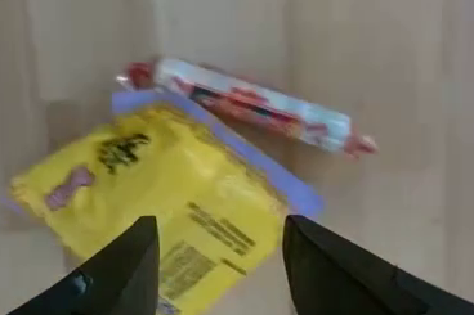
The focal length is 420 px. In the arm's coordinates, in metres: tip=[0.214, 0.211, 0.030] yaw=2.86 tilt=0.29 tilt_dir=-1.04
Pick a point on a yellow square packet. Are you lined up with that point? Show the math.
Yellow square packet: pixel (155, 206)
Where the gripper would land: (240, 217)
Error right in the picture: about -0.026 m
Error up in the picture: about 0.003 m
Picture right, in the arm's axes = (cos(yaw), sin(yaw)) = (cos(2.86), sin(2.86)) = (-0.961, 0.278)
Picture up, in the arm's axes = (-sin(yaw), cos(yaw)) = (-0.278, -0.961)
Move = error right * picture right + error up * picture up = -0.026 * (-0.961, 0.278) + 0.003 * (-0.278, -0.961) = (0.024, -0.010) m
Target = tip + move = (0.214, 0.211) + (0.024, -0.010) = (0.238, 0.201) m
Distance to move = sqrt(0.024^2 + (-0.010)^2) = 0.026 m
Lined up (within 0.02 m)? 0.026 >= 0.02, so no
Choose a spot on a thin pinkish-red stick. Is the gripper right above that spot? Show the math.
Thin pinkish-red stick: pixel (253, 106)
Where the gripper would land: (240, 217)
Error right in the picture: about 0.002 m
Error up in the picture: about 0.034 m
Picture right, in the arm's axes = (cos(yaw), sin(yaw)) = (cos(2.86), sin(2.86)) = (-0.961, 0.278)
Picture up, in the arm's axes = (-sin(yaw), cos(yaw)) = (-0.278, -0.961)
Move = error right * picture right + error up * picture up = 0.002 * (-0.961, 0.278) + 0.034 * (-0.278, -0.961) = (-0.011, -0.032) m
Target = tip + move = (0.214, 0.211) + (-0.011, -0.032) = (0.203, 0.179) m
Distance to move = sqrt((-0.011)^2 + (-0.032)^2) = 0.034 m
Lined up (within 0.02 m)? 0.034 >= 0.02, so no
